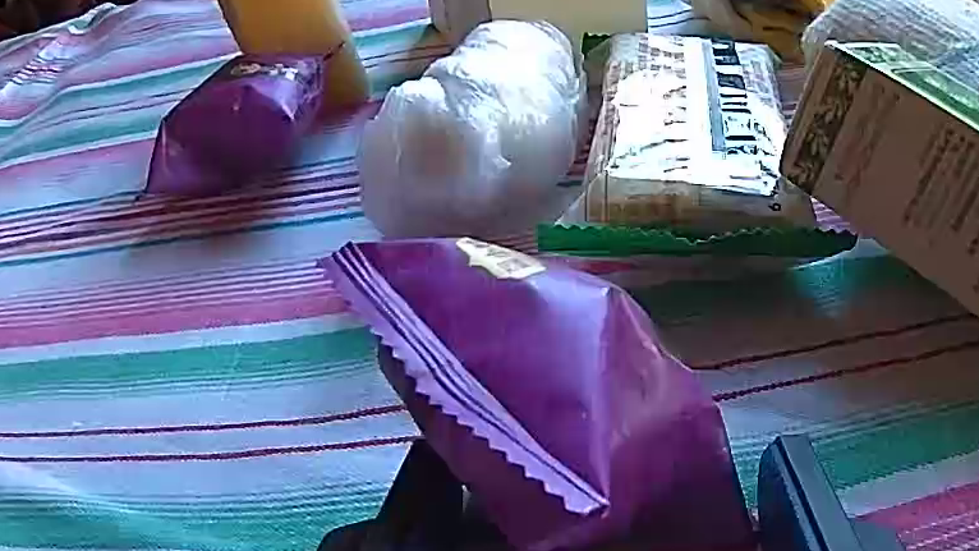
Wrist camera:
### Suppose a lens blur is added that grows stronger with distance from the camera. Which of the purple snack packet @ (534, 368) or the biscuit pack would be more blurred?
The biscuit pack

### Sliding the green carton @ (969, 202) straight sideways out of the frame, which way is the longer trip, right or left?
Left

### If a scanner read this picture from top to bottom, which of the purple snack packet @ (534, 368) or the biscuit pack would get scanned last?
The purple snack packet

### Stretching a string straight from the camera to each, which of the biscuit pack or the purple snack packet @ (534, 368) needs more string?
The biscuit pack

### To narrow the gap between the biscuit pack and the purple snack packet @ (534, 368) by nudging only the purple snack packet @ (534, 368), which side of the purple snack packet @ (534, 368) do you touch, left or right, in the camera's view?
Left

### If the wrist camera were rolled a full turn about its viewing axis before the shot, which side of the purple snack packet @ (534, 368) would the biscuit pack appear on, right or left?
Right

